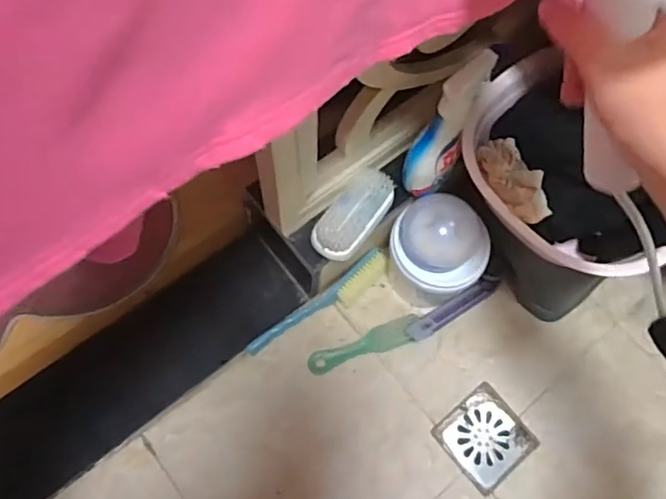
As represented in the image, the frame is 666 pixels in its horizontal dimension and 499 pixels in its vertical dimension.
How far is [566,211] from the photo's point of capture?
0.678m

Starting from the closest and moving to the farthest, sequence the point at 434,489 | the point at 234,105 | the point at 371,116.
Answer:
1. the point at 234,105
2. the point at 371,116
3. the point at 434,489

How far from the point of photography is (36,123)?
22.8 centimetres

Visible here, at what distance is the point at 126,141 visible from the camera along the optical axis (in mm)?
276

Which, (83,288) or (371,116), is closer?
(371,116)

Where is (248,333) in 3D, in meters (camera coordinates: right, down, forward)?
(-0.115, 0.114, 0.791)

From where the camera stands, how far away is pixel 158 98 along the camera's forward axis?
27.6 cm

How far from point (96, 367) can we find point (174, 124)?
1.885ft

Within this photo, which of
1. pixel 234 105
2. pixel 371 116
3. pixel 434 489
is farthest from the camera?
pixel 434 489

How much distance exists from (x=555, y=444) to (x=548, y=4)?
0.615 metres

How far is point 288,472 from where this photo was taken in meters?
0.742

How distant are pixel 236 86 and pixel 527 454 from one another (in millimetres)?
656

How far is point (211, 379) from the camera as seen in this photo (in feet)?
2.529

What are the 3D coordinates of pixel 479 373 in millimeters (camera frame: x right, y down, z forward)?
(203, 171, 799)

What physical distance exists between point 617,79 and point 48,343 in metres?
0.753

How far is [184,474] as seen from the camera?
0.719 m

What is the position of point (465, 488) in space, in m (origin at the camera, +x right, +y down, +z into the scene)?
(0.170, 0.304, 0.742)

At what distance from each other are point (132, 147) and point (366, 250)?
54.7cm

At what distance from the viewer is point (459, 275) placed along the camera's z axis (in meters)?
0.717

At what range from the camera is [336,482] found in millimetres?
747

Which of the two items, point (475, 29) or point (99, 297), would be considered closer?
point (475, 29)

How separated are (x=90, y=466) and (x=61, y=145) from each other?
0.593 metres

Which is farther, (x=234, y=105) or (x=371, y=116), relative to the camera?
(x=371, y=116)
